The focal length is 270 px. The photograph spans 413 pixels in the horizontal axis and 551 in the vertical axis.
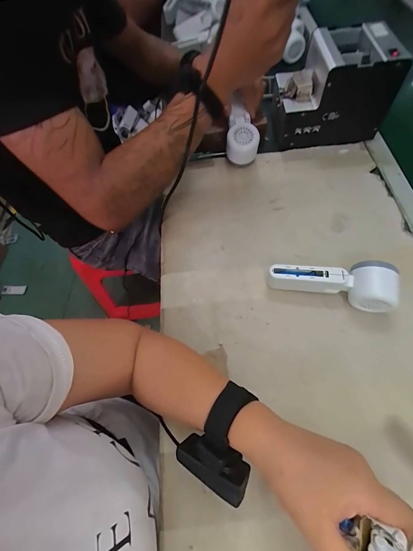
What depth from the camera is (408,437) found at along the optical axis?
0.305 m

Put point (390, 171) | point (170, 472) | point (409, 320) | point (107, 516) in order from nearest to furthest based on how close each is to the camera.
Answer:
point (107, 516), point (170, 472), point (409, 320), point (390, 171)

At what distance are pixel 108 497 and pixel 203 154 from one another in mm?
508

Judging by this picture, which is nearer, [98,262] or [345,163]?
[345,163]

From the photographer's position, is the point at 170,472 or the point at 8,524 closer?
the point at 8,524

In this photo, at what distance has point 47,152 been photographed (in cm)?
32.8

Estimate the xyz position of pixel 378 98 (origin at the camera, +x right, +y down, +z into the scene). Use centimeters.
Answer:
(28.4, -29.2, 42.0)

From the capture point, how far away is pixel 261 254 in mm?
425

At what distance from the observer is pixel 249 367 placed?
0.356 meters

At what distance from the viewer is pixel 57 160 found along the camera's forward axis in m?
0.332

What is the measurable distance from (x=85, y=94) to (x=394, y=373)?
0.622 metres

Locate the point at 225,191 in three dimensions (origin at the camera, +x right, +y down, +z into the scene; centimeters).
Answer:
(3.3, -15.1, 46.6)

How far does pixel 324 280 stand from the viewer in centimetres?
35.6

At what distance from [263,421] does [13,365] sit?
0.213 meters

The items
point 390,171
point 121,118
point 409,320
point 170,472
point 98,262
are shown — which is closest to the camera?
point 170,472

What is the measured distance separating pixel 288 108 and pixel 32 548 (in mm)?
588

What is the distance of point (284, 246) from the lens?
42.7cm

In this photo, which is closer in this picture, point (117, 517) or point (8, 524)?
point (8, 524)

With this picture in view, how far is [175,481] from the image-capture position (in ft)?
1.015

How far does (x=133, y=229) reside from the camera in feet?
1.909

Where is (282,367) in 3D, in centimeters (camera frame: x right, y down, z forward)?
(10.1, 12.2, 35.7)

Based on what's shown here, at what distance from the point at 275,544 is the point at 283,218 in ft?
1.357

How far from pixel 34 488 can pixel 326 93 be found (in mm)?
572
